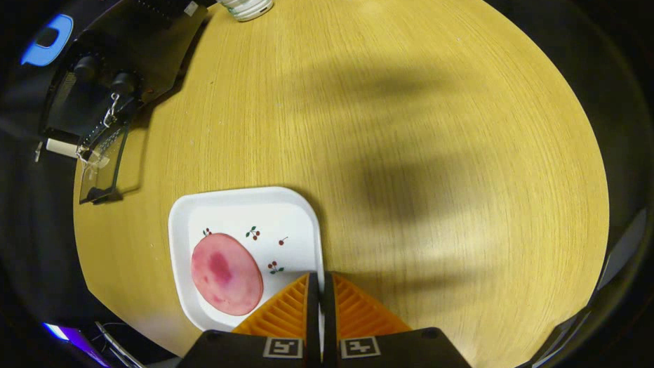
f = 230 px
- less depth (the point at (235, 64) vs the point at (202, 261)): the point at (202, 261)
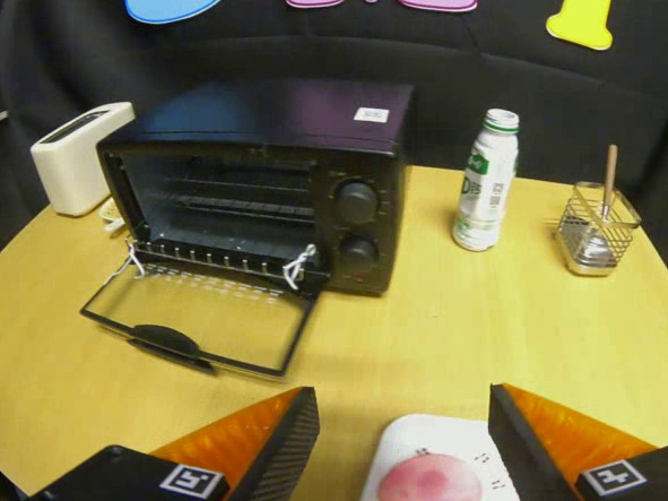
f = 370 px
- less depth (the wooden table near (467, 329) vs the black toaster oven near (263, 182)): the wooden table
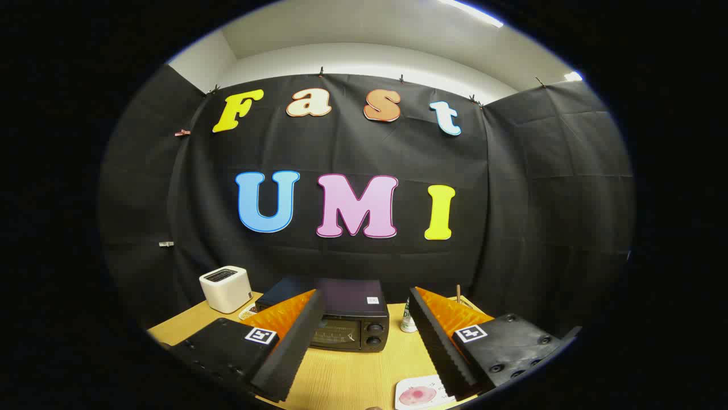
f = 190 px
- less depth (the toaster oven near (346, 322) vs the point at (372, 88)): the toaster oven near (346, 322)
